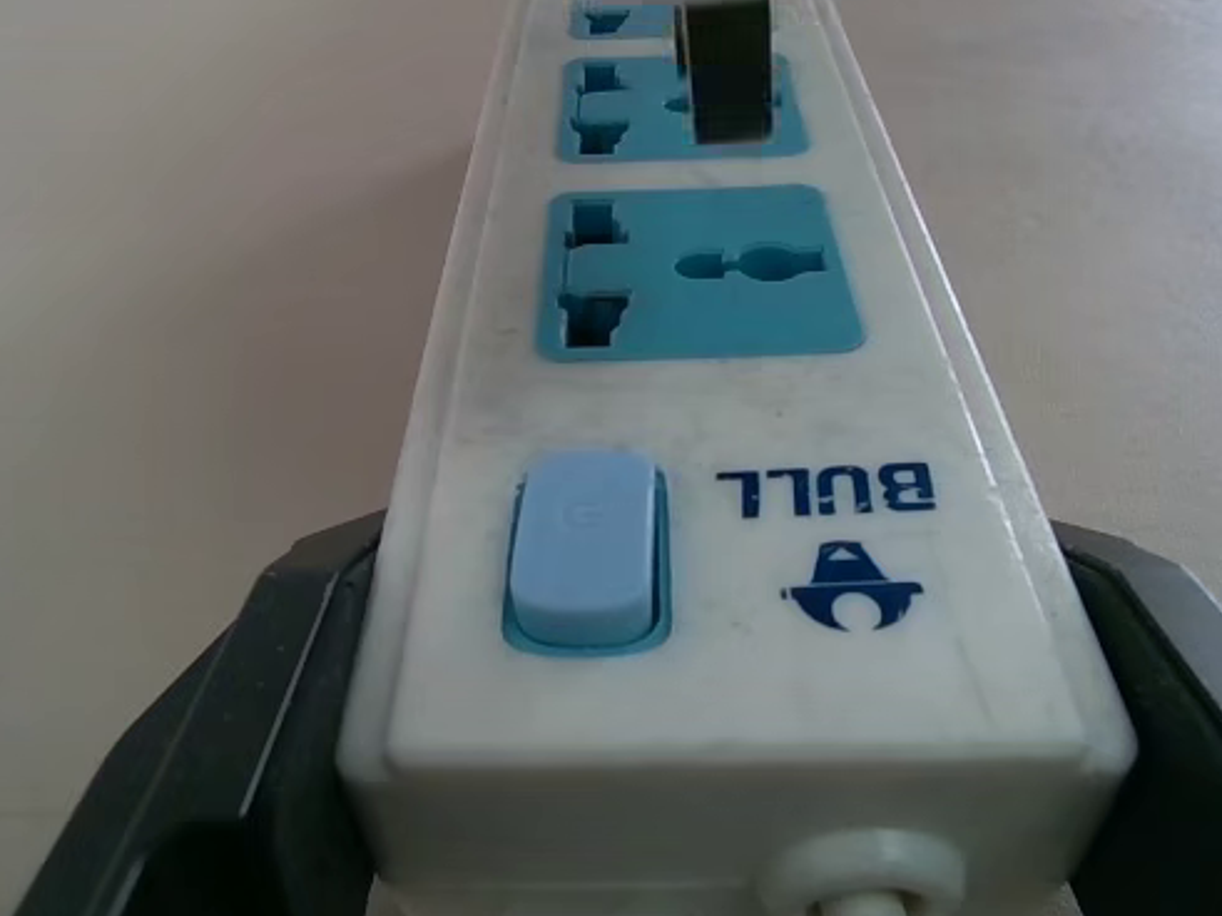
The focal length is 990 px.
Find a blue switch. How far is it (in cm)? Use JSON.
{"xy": [583, 568], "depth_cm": 7.3}
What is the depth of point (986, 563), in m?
0.075
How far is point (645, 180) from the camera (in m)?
0.118
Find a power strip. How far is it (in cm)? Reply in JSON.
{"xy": [782, 673], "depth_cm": 7.0}
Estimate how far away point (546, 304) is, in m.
0.102
